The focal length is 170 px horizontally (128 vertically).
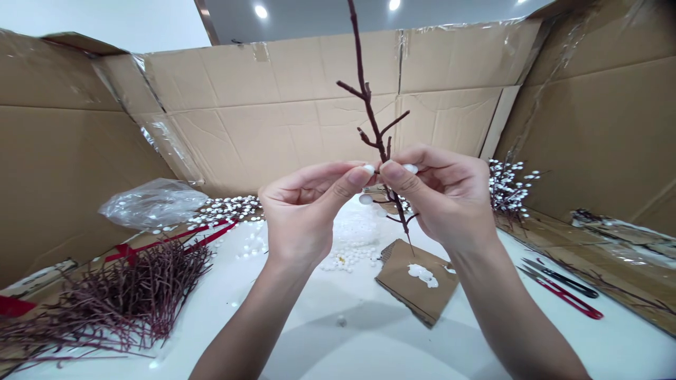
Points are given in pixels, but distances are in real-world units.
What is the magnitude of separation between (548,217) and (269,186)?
0.716 m

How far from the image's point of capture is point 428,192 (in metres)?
0.103

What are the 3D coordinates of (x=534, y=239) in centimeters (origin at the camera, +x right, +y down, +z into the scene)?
(44.1, 15.8, 39.3)

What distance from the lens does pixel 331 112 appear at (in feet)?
1.751

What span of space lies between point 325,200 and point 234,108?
0.620 metres

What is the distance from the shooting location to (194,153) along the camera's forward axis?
1.951 feet

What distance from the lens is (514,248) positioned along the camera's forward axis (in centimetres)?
37.1

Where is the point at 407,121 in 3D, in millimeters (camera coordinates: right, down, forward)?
(205, -289, 553)

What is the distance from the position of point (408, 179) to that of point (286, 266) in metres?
0.112

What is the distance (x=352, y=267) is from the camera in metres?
0.352

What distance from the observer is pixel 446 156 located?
10.9 centimetres

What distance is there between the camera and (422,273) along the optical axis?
315 millimetres

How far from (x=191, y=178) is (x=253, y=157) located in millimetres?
258

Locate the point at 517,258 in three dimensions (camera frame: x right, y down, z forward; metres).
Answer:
(0.352, 0.192, 0.346)

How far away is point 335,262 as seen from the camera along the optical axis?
363 mm

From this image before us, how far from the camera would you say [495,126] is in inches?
22.24
